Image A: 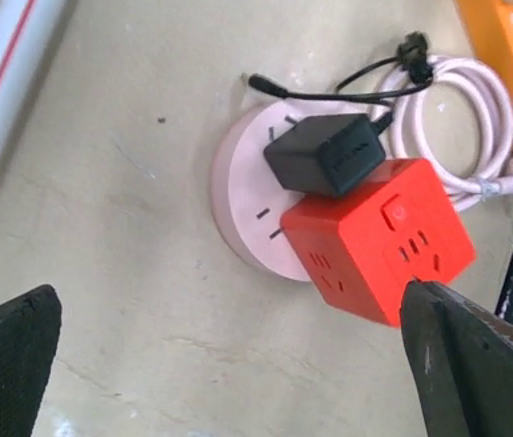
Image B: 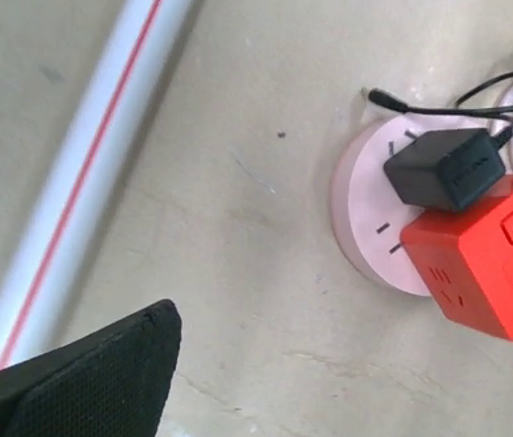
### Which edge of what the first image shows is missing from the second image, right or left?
right

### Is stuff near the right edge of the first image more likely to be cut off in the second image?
yes

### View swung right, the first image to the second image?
no

